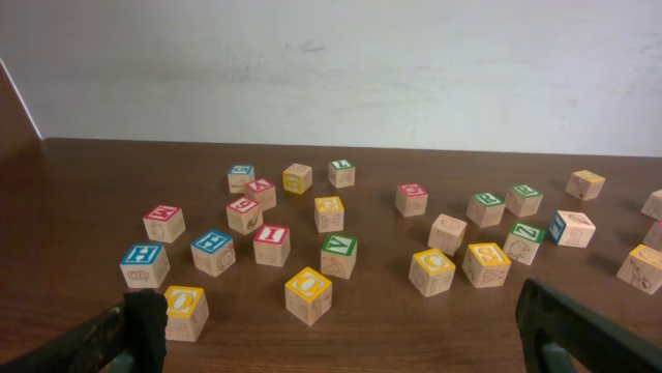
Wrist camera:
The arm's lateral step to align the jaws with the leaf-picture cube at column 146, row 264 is 17.0 centimetres to the left.
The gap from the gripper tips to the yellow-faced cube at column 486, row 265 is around 27.3 centimetres.
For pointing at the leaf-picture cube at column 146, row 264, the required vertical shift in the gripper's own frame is down.
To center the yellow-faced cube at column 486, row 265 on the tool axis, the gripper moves 14.9 centimetres to the right and 13.6 centimetres down.
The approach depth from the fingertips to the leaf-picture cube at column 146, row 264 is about 17.3 centimetres.
